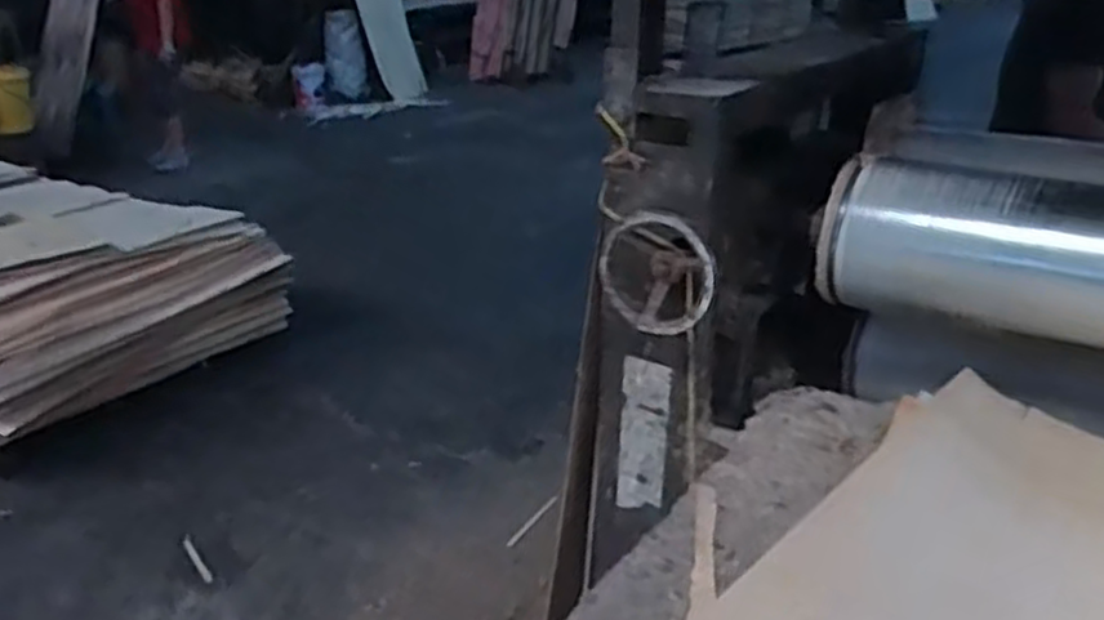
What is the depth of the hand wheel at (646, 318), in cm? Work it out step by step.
Edge pixels: (656, 211), (656, 336)
True span ≈ 16.0 cm
Span in pixels = 336 − 211 = 125 px
Focal length ≈ 920 px
Distance from the camera = focal length × true span / span in pixels = 920 × 16.0 / 125 = 117.8 cm
